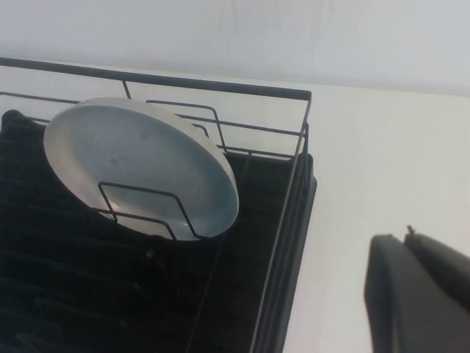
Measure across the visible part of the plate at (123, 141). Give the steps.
Physical size: about 18.4 cm
Edge pixels: (46, 127), (238, 199)
Size in pixels = sqrt((238 - 46)^2 + (199 - 127)^2) = 205 px
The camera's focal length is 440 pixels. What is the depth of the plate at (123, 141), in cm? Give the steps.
Distance from the camera = focal length * physical size / size in pixels = 440 * 18.4 / 205 = 39.5 cm
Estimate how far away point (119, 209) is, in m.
0.47
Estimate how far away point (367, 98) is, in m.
0.61
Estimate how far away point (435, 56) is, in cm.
56.8
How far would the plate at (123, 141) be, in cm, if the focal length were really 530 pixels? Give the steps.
Distance from the camera = focal length * physical size / size in pixels = 530 * 18.4 / 205 = 47.6 cm
